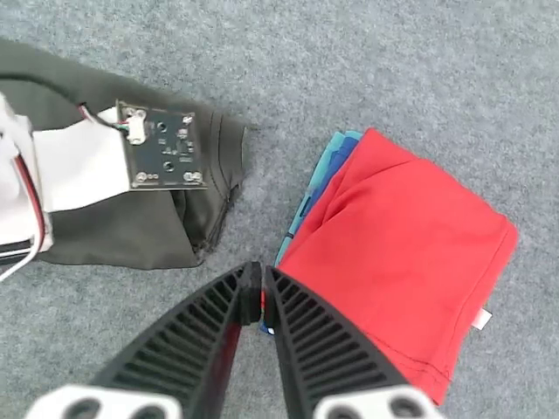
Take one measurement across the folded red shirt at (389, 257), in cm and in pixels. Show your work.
Physical size ≈ 15.5 cm
Endpoints: (300, 206), (480, 309)
Apparent size = √((480 - 300)² + (309 - 206)²) = 207 px
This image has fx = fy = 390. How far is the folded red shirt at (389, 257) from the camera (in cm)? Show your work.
Distance = focal length × physical size / apparent size = 390 × 15.5 / 207 = 29.2 cm
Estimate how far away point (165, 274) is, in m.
0.298
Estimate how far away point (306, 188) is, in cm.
34.1
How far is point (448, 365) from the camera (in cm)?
27.3
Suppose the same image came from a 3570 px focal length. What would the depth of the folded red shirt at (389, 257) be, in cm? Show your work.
Distance = focal length × physical size / apparent size = 3570 × 15.5 / 207 = 267.3 cm
